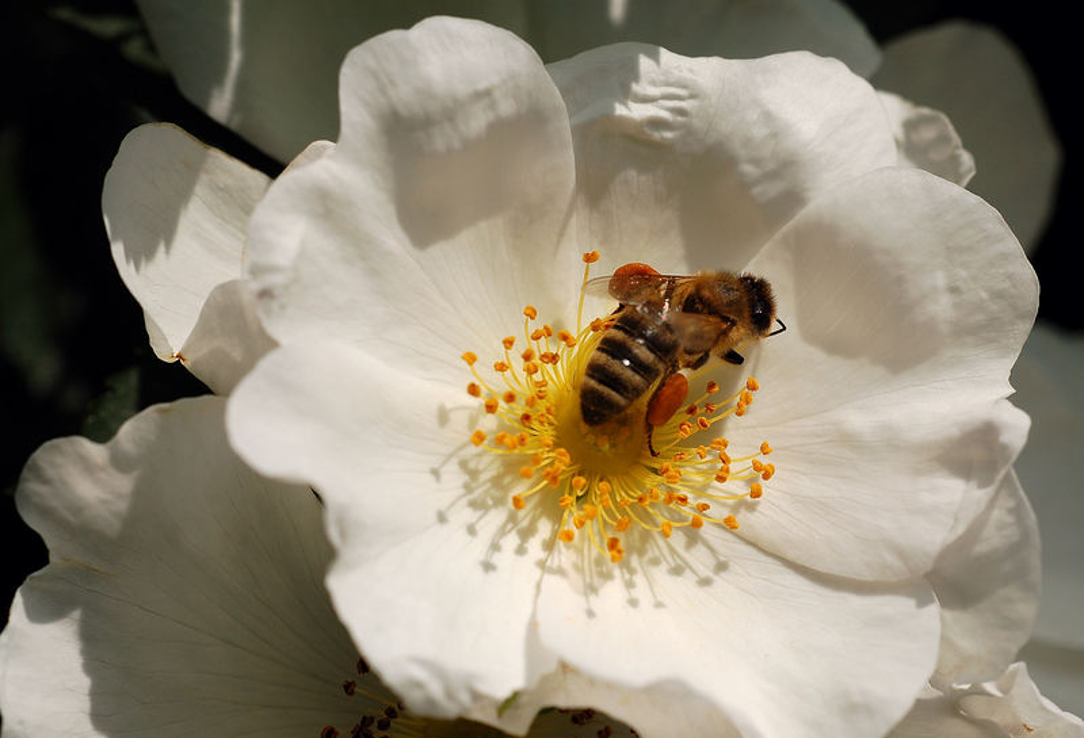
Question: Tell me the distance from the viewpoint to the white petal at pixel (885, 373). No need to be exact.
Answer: 12 centimeters

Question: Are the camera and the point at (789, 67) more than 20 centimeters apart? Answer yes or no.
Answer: no

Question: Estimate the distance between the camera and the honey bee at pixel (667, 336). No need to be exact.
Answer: 12 centimeters

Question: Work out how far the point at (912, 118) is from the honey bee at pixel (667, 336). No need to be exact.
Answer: 3 centimeters

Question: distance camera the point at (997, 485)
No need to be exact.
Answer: 12 centimeters

